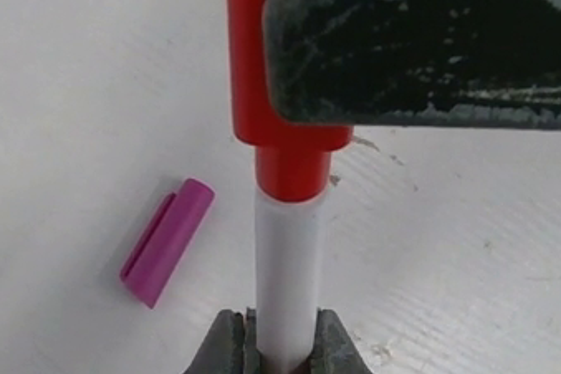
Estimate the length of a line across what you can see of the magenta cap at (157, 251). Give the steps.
True span ≈ 4.0 cm
Endpoints: (133, 295), (197, 181)
Span in the image = √((197 − 133)² + (295 − 181)²) = 131 px
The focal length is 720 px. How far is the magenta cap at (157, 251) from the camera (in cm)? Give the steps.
Depth = focal length × true span ÷ span in the image = 720 × 4.0 ÷ 131 = 22.0 cm
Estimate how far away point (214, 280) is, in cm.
23.0
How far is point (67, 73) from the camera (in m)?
0.226
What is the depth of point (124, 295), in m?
0.223
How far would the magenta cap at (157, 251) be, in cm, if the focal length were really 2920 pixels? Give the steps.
Depth = focal length × true span ÷ span in the image = 2920 × 4.0 ÷ 131 = 89.2 cm
